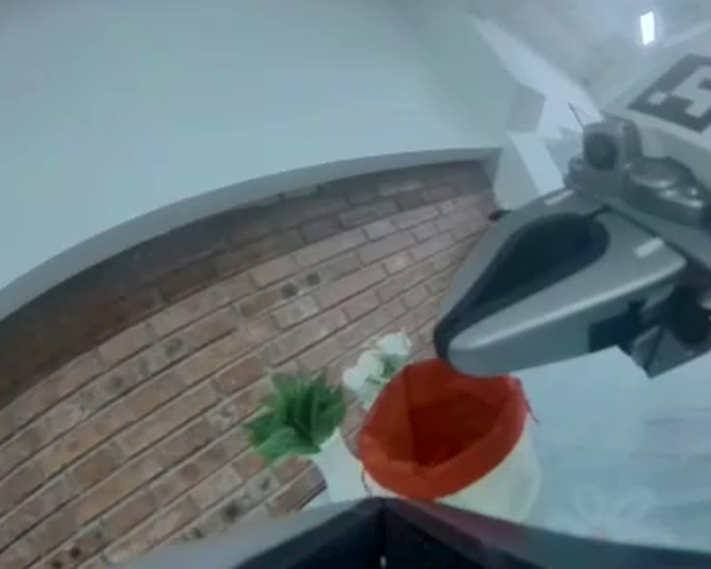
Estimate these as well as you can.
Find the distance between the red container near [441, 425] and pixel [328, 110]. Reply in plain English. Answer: It's about 82.0 cm.
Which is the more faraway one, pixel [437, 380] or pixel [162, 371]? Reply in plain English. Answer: That's pixel [162, 371].
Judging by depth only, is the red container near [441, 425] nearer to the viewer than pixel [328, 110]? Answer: yes
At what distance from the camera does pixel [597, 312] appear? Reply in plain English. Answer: It's 8.6 cm away.
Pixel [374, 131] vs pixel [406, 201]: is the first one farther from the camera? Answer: no
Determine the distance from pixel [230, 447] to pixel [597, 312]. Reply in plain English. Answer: About 66.8 cm apart.
